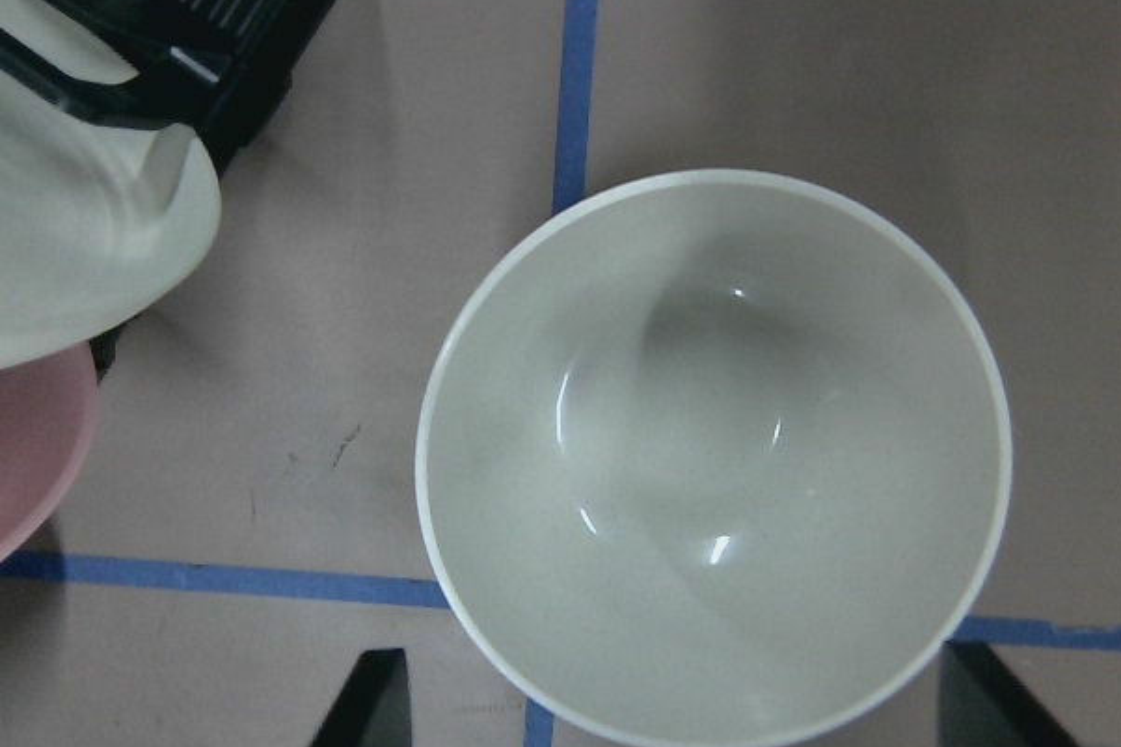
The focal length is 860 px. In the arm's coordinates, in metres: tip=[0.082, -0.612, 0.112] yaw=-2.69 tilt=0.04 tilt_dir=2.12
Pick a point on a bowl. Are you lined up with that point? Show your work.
Bowl: at (714, 461)
Spot straight below the gripper: (637, 475)
Error right in the image ≈ 0.025 m
Error up in the image ≈ 0.005 m
Image right, in the arm's axes = (cos(yaw), sin(yaw)) = (cos(-2.69), sin(-2.69)) = (-0.900, -0.436)
Image up, in the arm's axes = (-sin(yaw), cos(yaw)) = (0.436, -0.900)
Move = error right × image right + error up × image up = 0.025 × (-0.900, -0.436) + 0.005 × (0.436, -0.900) = (-0.020, -0.015) m
Target = tip + move = (0.082, -0.612) + (-0.020, -0.015) = (0.062, -0.627) m
Distance to move = √((-0.020)² + (-0.015)²) = 0.025 m
Lined up (within 0.02 m)? 0.025 ≥ 0.02, so no
